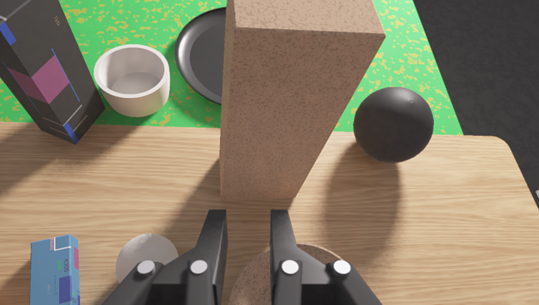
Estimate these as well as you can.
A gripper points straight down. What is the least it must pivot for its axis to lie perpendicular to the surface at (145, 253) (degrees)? 9
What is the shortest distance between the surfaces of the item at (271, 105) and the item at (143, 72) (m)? 0.069
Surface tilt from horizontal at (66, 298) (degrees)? 0
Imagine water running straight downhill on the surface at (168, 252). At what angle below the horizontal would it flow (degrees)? 50
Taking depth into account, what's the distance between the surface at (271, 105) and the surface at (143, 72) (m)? 0.205
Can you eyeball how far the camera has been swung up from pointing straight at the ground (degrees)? 31
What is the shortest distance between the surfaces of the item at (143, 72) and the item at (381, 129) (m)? 0.166
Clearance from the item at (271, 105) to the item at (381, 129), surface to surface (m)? 0.055
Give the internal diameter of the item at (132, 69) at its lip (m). 0.053
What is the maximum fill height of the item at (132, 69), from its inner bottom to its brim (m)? 0.029
